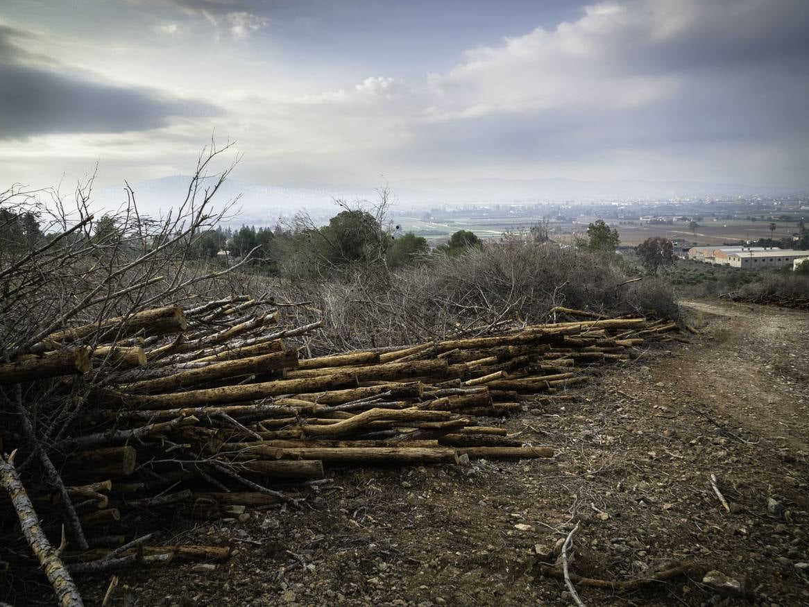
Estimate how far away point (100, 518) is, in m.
2.76
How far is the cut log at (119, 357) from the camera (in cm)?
319.5
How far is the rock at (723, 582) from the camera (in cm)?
268.6
